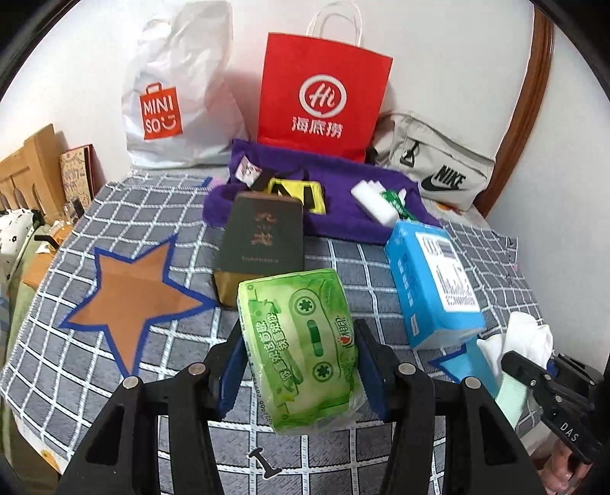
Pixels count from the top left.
Is the white Miniso bag seen at (179, 95) more remote from the camera than the purple fabric tray seen at (343, 198)? Answer yes or no.
No.
For the dark box seen at (263, 244) and the white sponge seen at (370, 204), which is farther from the camera?
The white sponge.
For the log: distance between the red paper bag seen at (324, 95) and the beige Nike bag seen at (439, 168)? Round it.
29 cm.
Could you estimate how far the beige Nike bag seen at (439, 168) is from the camera? Round it.
42 cm.
What's the camera depth reading for the point at (493, 218)? Round it.
58 cm.
Which of the red paper bag seen at (324, 95) or the green tissue pack seen at (301, 343) is the shorter distance from the camera?
The green tissue pack.
Not the pixel distance, the real one: how far is the purple fabric tray seen at (343, 198) from the white Miniso bag seen at (179, 95)? Round it.
33 cm.
